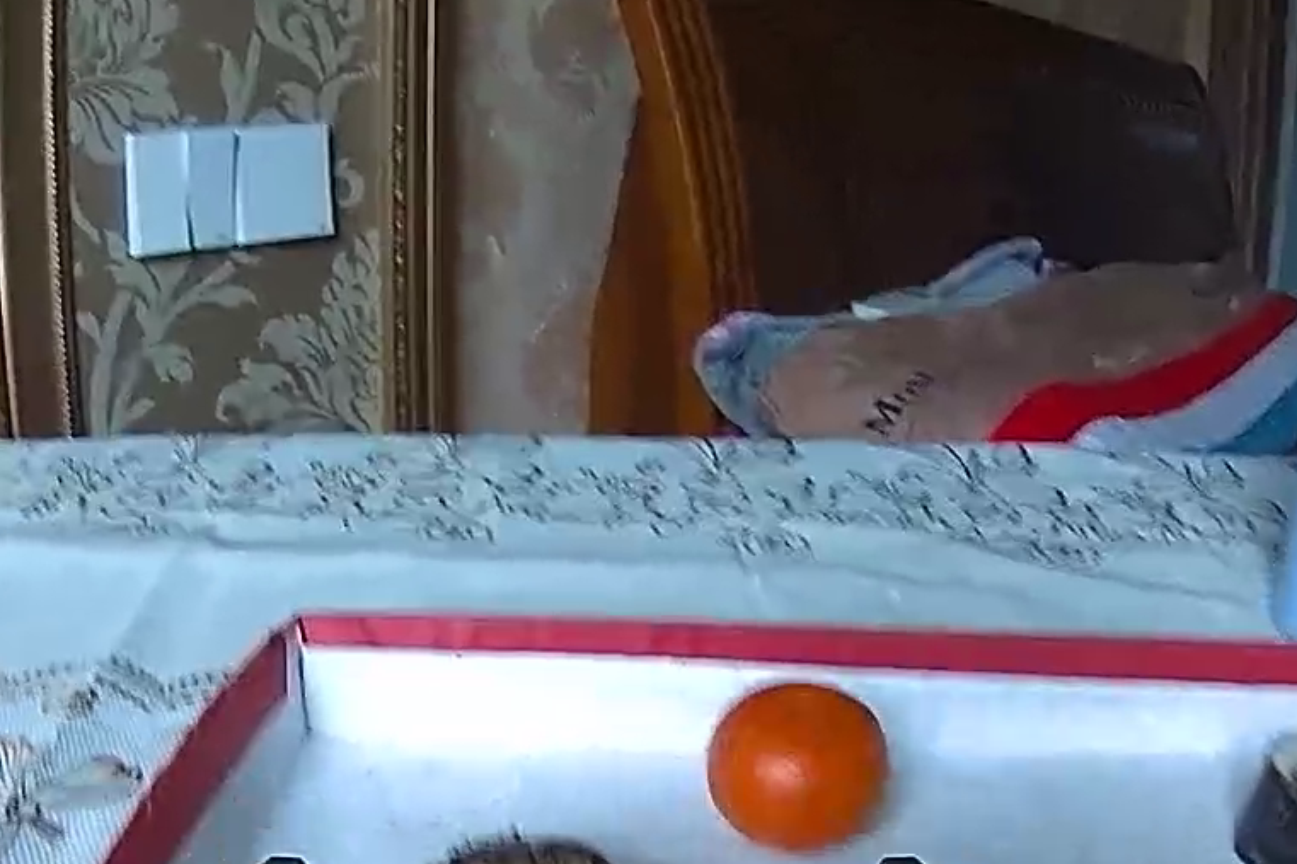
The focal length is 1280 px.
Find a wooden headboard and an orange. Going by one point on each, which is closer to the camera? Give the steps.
Wooden headboard: at (839, 130), depth ~ 134.2 cm
Orange: at (800, 762), depth ~ 28.7 cm
Depths: 28.7 < 134.2
Closer to the camera: orange
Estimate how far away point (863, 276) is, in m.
1.39
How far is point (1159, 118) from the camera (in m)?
2.14
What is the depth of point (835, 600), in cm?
44.2
